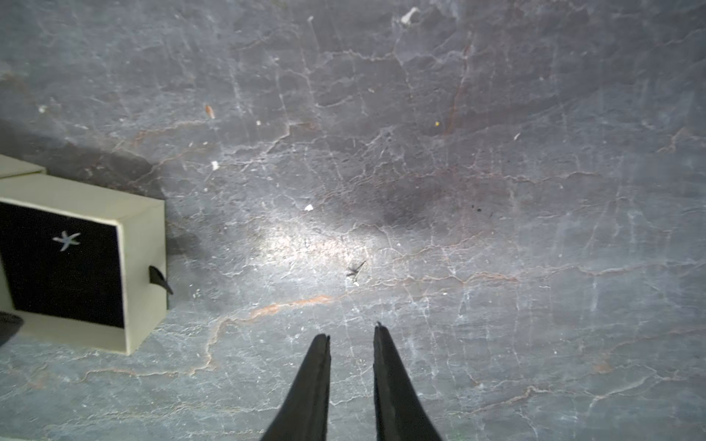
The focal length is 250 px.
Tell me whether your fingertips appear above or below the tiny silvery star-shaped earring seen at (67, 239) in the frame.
Below
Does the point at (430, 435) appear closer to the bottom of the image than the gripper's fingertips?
Yes
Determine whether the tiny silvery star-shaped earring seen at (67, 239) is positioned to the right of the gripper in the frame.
No
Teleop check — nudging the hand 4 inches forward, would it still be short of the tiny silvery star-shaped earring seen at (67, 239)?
No
